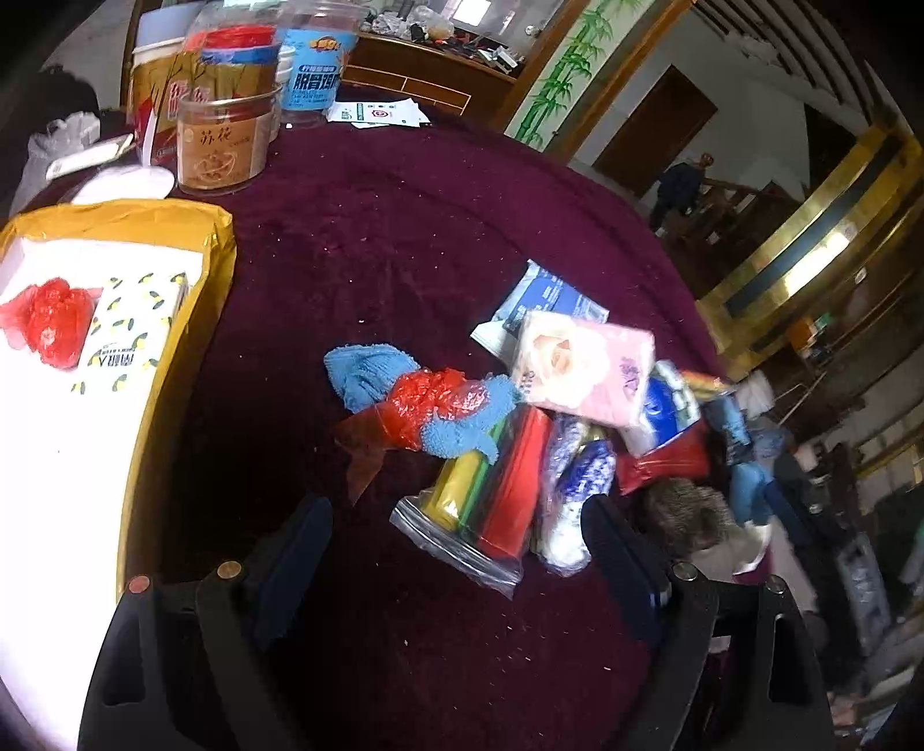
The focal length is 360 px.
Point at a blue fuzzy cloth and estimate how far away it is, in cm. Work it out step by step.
Location: (364, 374)
Edges: (333, 387), (401, 351)
Size in the image = √((401 − 333)² + (387 − 351)²) = 77 px
Actual size ≈ 3.4 cm
Depth = focal length × actual size / size in the image = 360 × 3.4 / 77 = 15.9 cm
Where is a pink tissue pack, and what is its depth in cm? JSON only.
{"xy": [585, 368], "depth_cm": 18.4}
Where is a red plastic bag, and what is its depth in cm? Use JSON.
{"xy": [685, 457], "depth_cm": 22.1}
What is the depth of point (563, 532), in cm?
15.2
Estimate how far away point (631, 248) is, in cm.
44.3
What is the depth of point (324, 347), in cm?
17.4
